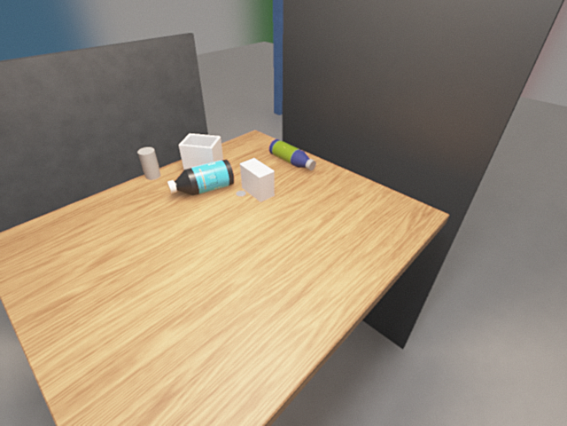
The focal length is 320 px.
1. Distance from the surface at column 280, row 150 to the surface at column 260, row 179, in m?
0.212m
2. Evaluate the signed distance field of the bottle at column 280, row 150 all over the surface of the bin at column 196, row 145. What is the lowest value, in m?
0.141m
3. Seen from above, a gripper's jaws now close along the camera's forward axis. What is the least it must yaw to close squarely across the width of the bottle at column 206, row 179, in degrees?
29°
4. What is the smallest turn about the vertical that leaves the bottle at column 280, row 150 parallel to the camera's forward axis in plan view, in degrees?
44°
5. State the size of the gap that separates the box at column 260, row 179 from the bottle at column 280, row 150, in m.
0.125m
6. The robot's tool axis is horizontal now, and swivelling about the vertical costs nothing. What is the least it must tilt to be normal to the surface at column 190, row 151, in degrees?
1°
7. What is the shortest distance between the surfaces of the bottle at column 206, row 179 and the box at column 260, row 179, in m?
0.018m
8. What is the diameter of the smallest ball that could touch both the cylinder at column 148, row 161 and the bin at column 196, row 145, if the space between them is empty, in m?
0.066m
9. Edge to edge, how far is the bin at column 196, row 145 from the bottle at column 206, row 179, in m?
0.019m
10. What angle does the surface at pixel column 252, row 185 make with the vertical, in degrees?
0°
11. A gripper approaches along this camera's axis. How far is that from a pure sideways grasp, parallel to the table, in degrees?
38°
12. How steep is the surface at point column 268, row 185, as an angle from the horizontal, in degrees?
90°
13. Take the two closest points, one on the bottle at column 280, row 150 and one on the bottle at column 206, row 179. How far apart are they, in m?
0.167m
